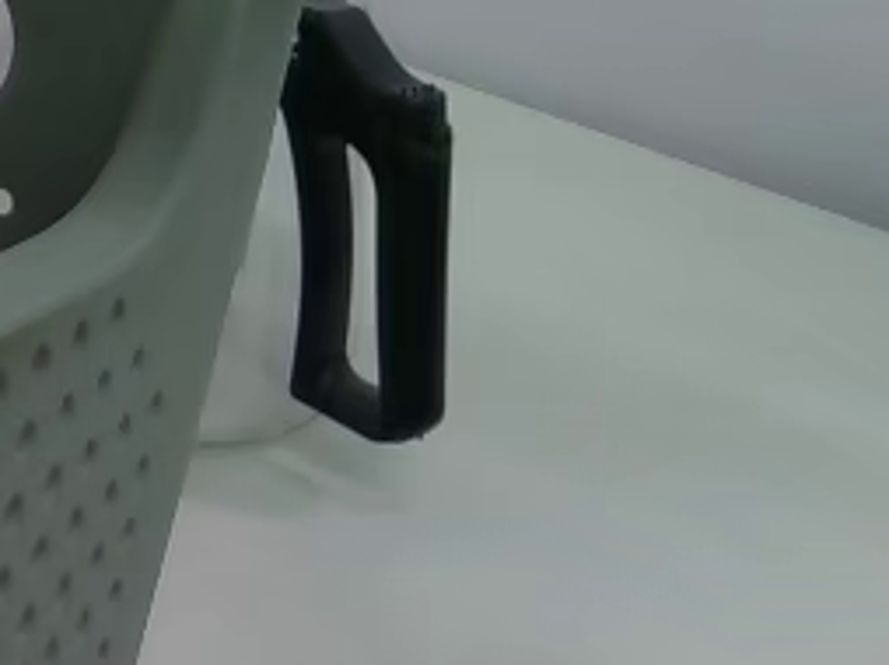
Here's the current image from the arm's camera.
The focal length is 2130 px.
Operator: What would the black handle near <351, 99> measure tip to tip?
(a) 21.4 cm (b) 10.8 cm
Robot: (b)
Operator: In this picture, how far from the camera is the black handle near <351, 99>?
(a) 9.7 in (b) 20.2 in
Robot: (b)
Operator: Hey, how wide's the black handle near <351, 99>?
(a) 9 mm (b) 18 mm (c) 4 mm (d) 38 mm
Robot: (d)
